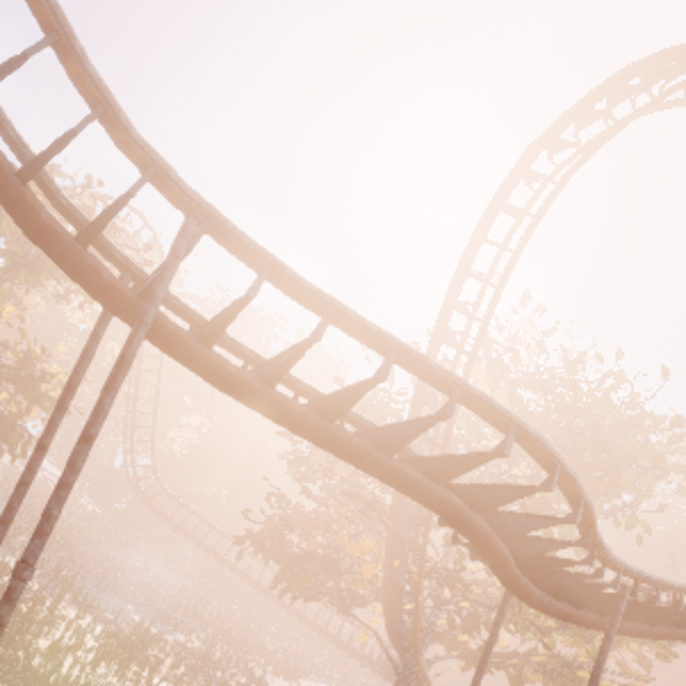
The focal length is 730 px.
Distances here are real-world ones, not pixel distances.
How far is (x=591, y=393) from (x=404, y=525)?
8.13 metres

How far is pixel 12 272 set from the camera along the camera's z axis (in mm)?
25125

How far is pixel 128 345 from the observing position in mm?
7063

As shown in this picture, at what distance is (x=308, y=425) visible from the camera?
8901 mm

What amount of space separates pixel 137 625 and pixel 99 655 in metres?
5.94

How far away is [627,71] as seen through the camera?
67.5 ft

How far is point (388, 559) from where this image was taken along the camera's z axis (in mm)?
23820

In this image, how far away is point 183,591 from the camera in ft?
177

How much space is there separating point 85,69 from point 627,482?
77.1 feet

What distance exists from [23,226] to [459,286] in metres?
14.8

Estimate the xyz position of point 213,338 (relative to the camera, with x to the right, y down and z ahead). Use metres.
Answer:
(-1.50, -0.02, 8.36)

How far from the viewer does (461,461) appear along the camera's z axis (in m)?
9.64

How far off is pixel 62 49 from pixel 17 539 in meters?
33.8

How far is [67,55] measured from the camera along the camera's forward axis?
277 inches

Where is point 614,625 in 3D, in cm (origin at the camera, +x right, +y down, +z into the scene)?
(469, 504, 1323)

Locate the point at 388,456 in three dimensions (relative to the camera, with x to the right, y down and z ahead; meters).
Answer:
(0.54, 1.49, 9.43)

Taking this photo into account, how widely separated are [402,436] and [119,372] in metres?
3.75

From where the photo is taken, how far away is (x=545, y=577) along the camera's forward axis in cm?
1289
